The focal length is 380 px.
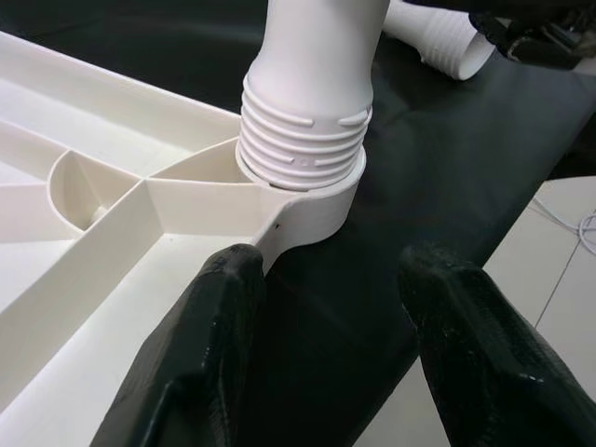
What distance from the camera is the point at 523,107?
0.271m

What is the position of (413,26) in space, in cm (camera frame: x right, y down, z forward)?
(8.3, -14.8, 28.4)

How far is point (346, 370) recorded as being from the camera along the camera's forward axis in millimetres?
149

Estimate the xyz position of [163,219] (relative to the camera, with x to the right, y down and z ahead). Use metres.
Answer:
(-0.061, -0.002, 0.167)

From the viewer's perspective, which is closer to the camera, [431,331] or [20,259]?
[431,331]

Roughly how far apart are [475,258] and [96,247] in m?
0.169

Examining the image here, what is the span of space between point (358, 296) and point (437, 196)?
0.264 ft

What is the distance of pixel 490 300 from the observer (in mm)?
69

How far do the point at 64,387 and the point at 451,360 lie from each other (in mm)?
125

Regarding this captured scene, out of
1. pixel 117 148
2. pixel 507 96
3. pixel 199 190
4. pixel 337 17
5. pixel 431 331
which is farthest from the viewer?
pixel 507 96

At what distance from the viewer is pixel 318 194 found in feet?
0.506

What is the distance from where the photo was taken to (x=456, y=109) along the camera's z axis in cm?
26.5

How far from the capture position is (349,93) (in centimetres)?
13.6

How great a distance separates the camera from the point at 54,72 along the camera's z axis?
222mm

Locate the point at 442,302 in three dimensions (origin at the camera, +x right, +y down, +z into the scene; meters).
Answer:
(0.028, 0.015, 0.076)

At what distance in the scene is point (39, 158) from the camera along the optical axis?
18.4 centimetres

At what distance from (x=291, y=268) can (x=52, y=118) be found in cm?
17.5

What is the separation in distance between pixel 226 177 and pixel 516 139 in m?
0.191

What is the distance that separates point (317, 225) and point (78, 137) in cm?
15.3

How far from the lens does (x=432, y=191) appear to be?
0.214 metres

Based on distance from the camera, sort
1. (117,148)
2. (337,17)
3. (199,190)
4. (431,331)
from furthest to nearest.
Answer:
(117,148) > (199,190) > (337,17) > (431,331)

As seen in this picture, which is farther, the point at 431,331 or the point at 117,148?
the point at 117,148
